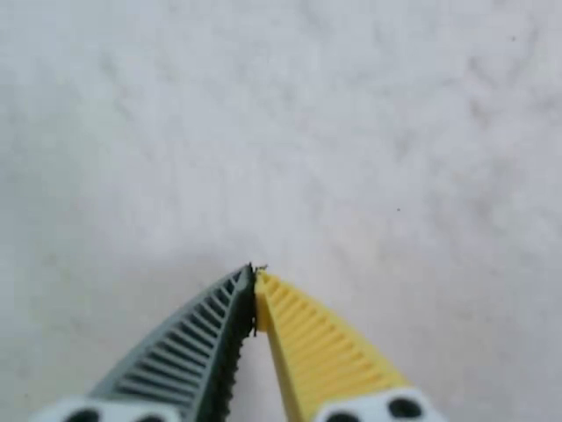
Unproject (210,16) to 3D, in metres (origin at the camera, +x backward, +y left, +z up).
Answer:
(-0.162, 0.030, 0.080)

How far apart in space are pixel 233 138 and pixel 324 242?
0.053m

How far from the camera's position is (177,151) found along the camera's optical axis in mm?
153

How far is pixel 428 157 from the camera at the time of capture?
0.142 metres

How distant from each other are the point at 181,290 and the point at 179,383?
2.44 inches

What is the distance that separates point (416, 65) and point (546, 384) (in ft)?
0.384

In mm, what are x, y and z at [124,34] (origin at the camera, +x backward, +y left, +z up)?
(-165, 66, 74)

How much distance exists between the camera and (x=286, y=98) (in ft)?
0.498

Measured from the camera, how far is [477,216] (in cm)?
13.7

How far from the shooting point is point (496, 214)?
0.136 m

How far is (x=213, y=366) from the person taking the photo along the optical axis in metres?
0.090

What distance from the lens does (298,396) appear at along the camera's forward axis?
0.275ft

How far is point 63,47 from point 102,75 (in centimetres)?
2.3

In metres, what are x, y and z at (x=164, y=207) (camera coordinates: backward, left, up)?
(-0.150, 0.045, 0.002)

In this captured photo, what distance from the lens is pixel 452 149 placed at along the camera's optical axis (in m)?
0.142

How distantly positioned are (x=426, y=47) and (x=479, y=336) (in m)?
0.105

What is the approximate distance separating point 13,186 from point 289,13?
129mm

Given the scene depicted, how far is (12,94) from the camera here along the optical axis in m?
0.165
